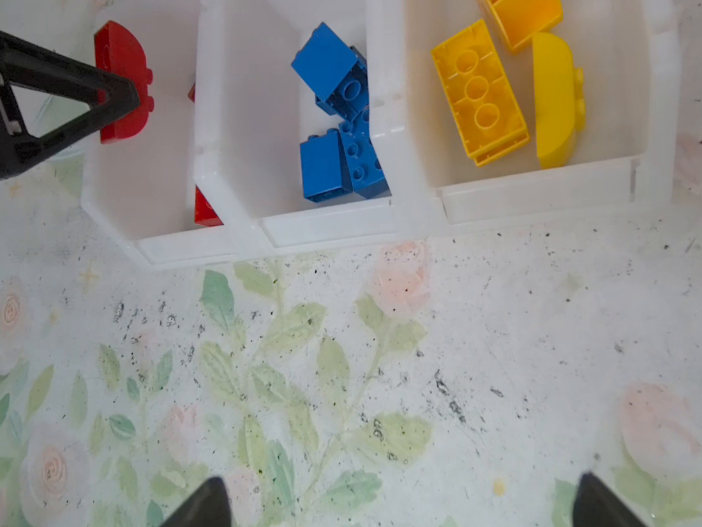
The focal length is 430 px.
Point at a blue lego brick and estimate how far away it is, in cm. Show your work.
Pixel: (329, 63)
Endpoints: (316, 98), (356, 50)
Size in pixels = sqrt((356 - 316)^2 + (98 - 50)^2) = 62 px
True size ≈ 3.4 cm
Depth = focal length * true size / size in pixels = 430 * 3.4 / 62 = 23.6 cm
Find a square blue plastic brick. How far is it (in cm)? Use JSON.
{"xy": [367, 177], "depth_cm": 27.3}
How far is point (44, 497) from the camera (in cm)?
40.3
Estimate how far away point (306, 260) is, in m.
0.312
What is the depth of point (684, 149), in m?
0.223
